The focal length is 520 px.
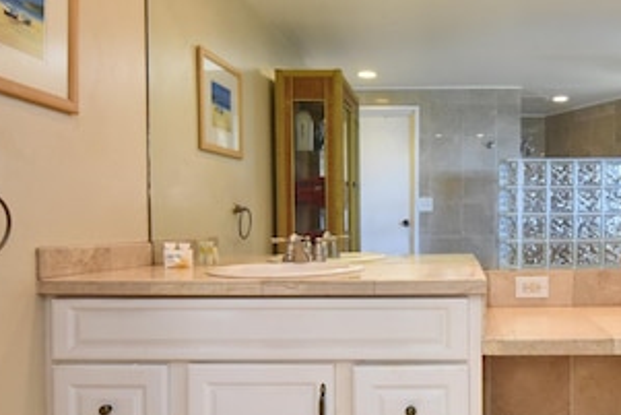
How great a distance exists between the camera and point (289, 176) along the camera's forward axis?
2.09 m

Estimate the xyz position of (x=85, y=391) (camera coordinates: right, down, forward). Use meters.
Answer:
(-0.58, 0.51, 1.60)

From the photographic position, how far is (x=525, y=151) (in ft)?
6.18

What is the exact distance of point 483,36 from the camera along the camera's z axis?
1.90 metres

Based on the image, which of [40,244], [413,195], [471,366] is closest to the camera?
[471,366]

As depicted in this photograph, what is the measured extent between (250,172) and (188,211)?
0.26 metres

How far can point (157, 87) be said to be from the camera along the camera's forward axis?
81.3 inches

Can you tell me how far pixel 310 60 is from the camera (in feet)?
6.67

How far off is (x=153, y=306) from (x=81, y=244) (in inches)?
13.3

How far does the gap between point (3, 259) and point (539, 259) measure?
1635mm

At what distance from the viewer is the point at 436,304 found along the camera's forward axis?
4.47 feet

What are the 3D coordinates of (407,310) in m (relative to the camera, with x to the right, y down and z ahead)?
(0.27, 0.28, 1.38)

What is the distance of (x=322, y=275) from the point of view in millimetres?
1570

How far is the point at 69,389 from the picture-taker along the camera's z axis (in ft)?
5.29

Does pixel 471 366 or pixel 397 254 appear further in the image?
pixel 397 254

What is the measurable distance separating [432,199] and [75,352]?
1221 mm

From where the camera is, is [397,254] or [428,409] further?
[397,254]

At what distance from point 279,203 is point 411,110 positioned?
0.62 meters

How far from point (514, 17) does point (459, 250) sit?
896mm

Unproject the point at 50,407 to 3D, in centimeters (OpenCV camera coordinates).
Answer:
(-68, 55, 162)

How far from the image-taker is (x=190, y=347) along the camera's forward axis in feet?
5.01

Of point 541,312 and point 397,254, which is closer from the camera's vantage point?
point 541,312

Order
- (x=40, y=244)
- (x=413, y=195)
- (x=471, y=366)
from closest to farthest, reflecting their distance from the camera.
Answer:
(x=471, y=366), (x=40, y=244), (x=413, y=195)
